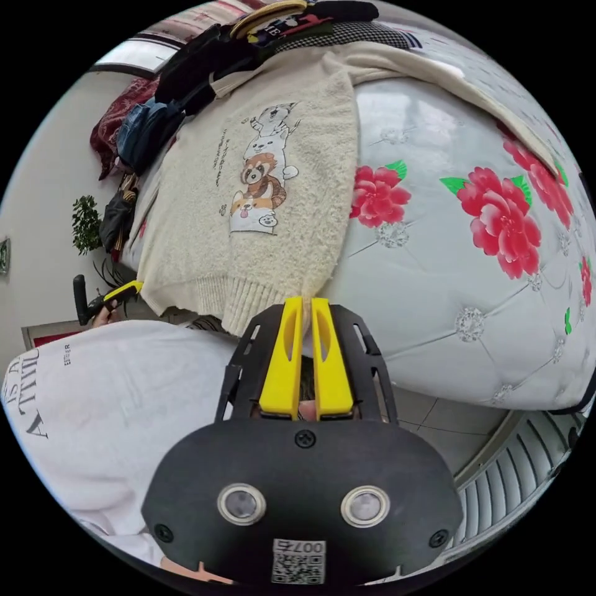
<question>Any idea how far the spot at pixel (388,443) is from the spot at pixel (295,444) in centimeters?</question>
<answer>They're about 2.9 cm apart.</answer>
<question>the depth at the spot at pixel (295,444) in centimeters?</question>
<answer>It's roughly 4.2 cm from the lens.</answer>
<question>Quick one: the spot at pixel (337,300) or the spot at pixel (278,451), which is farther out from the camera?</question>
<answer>The farther one is the spot at pixel (337,300).</answer>
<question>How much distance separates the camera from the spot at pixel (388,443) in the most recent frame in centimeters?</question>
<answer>The depth is 4.0 cm.</answer>
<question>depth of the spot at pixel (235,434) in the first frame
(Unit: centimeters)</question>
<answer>I'd estimate 4.4 cm.</answer>
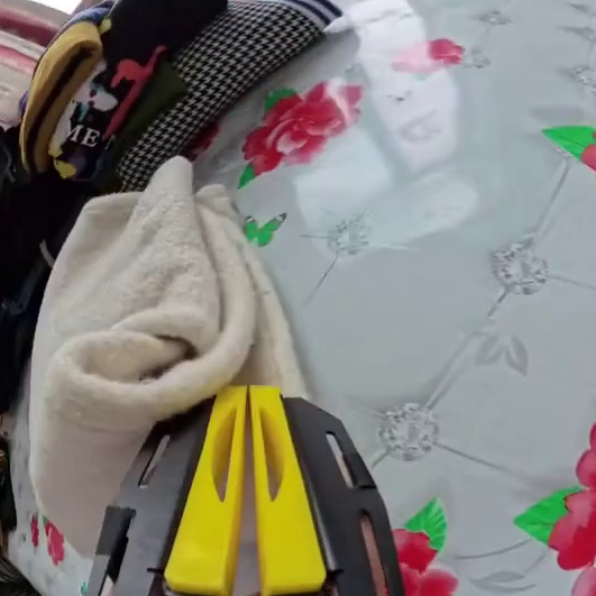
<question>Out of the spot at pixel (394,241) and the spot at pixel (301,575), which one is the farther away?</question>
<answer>The spot at pixel (394,241) is further.</answer>
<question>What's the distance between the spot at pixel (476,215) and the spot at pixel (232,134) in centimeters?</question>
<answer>Around 30.9 cm.</answer>
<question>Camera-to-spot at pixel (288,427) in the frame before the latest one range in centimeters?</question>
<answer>The depth is 4.7 cm.</answer>
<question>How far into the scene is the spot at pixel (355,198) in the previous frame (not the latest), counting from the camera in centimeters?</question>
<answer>I'd say 14.5 cm.</answer>
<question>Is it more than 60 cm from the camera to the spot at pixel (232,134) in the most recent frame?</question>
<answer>No.</answer>
